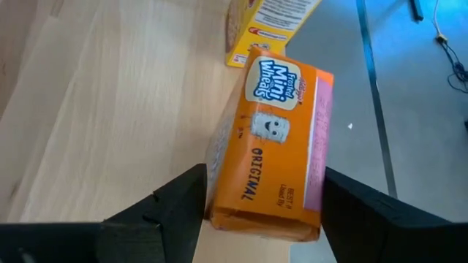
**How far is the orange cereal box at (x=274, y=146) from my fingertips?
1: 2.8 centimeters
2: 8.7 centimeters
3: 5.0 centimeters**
1: 2.8 centimeters

